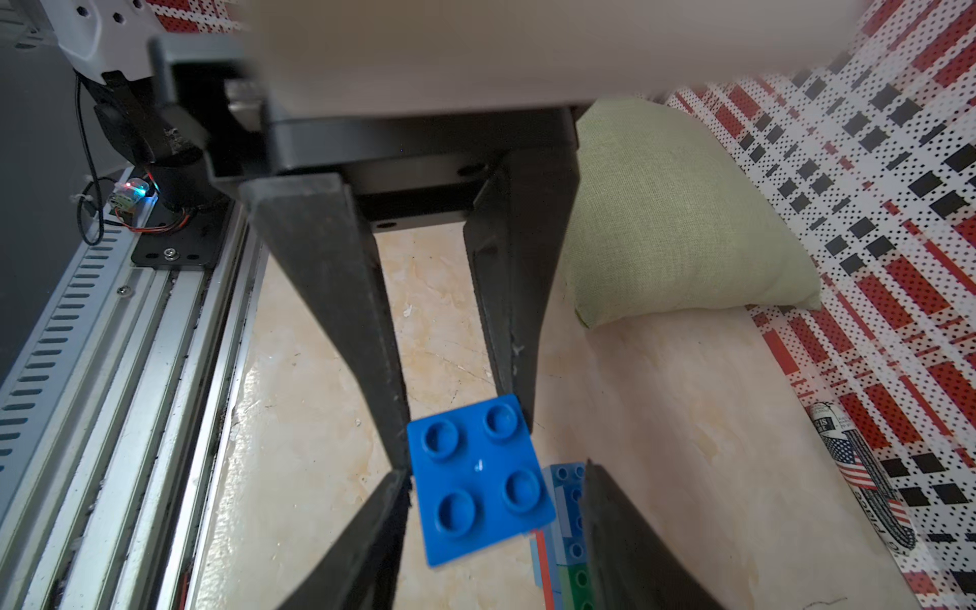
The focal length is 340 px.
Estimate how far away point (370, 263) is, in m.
0.08
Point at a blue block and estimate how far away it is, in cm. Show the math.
Pixel: (483, 496)
Edges: (417, 496), (536, 456)
Apparent size = √((536 - 417)² + (496 - 456)²) = 126 px
Real size ≈ 3.1 cm
Distance = focal length · real size / apparent size = 340 · 3.1 / 126 = 8.4 cm
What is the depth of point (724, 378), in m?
0.48
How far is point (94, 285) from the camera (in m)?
0.34
